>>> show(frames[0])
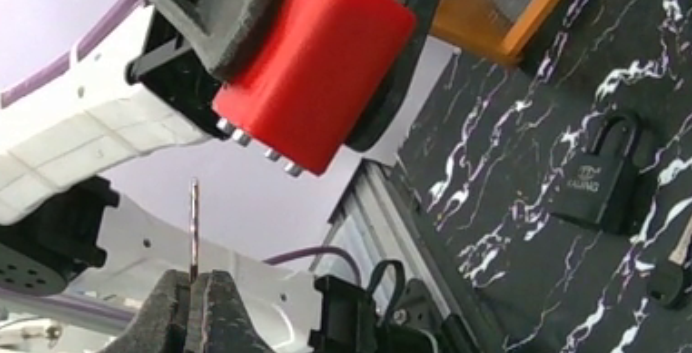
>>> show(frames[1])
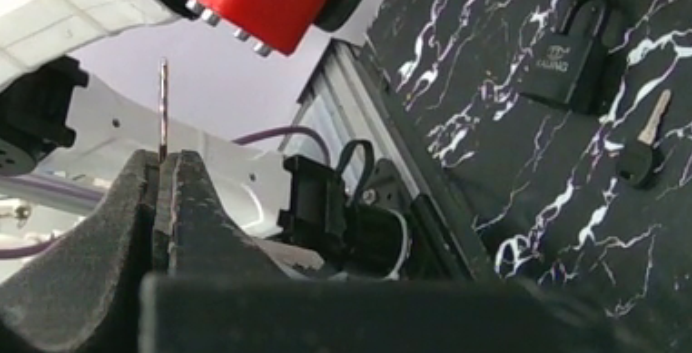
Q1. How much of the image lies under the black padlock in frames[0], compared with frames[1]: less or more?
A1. less

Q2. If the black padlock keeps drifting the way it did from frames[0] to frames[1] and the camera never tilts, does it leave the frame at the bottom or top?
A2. top

